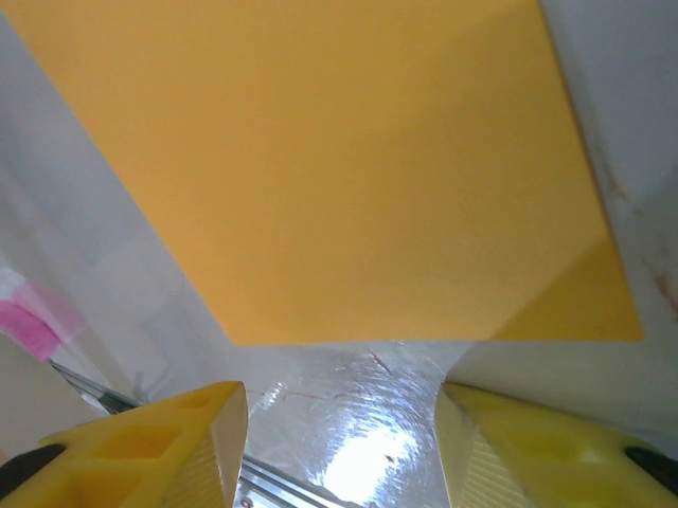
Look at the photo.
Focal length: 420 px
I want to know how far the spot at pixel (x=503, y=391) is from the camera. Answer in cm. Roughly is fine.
about 8 cm

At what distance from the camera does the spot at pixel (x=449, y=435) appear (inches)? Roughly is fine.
about 3 in

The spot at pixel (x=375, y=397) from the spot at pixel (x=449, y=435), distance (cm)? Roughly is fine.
about 3 cm

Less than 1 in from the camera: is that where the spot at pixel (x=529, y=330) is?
no

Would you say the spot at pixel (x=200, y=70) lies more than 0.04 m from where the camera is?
yes

